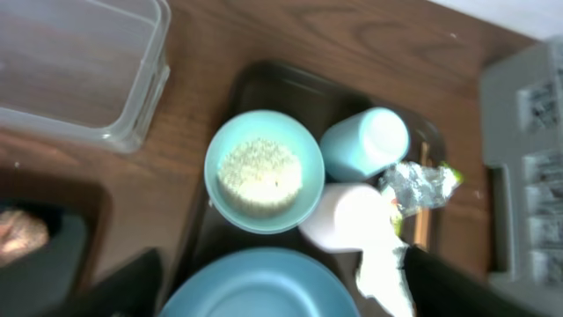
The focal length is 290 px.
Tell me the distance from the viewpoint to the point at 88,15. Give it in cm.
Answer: The camera is 30.8 centimetres from the point at 88,15.
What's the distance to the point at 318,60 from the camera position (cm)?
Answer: 38.2 centimetres.
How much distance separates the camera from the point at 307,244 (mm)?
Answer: About 326 millimetres from the camera.
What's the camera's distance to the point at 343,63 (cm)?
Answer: Roughly 39.1 centimetres from the viewpoint.
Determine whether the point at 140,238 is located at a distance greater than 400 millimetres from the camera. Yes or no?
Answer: No
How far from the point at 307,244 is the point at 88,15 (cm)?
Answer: About 34.9 centimetres apart.
